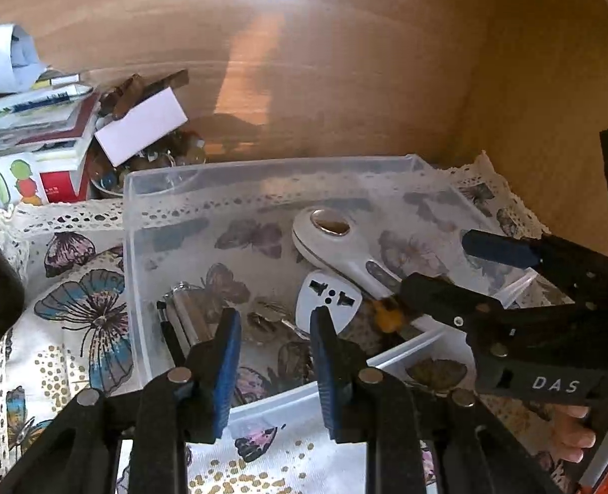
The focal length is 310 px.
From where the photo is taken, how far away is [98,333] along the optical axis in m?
0.154

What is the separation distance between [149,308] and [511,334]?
202 millimetres

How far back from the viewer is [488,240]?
18.6 cm

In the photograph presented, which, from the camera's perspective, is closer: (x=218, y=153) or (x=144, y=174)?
(x=144, y=174)

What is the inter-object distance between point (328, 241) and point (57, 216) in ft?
0.662

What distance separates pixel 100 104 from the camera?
0.624 ft

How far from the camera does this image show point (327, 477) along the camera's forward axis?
0.436ft

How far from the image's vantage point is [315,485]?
0.128m

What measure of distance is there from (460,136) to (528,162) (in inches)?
5.16

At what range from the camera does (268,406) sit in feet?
0.306

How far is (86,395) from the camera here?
0.057 metres

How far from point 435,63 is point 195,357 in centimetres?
44.3

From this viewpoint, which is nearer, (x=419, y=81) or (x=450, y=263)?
(x=450, y=263)

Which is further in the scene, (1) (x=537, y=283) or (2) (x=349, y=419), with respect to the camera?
(1) (x=537, y=283)

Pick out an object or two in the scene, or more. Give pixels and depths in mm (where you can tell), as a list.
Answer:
- clear plastic box [278,166]
- white plug adapter [328,299]
- small brass ornament [263,323]: 195 mm

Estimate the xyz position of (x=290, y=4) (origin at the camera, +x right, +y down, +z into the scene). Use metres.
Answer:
(-0.007, -0.237, 0.234)

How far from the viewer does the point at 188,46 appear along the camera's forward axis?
22.7cm

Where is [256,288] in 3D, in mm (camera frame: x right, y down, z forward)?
(-34, 30, 216)
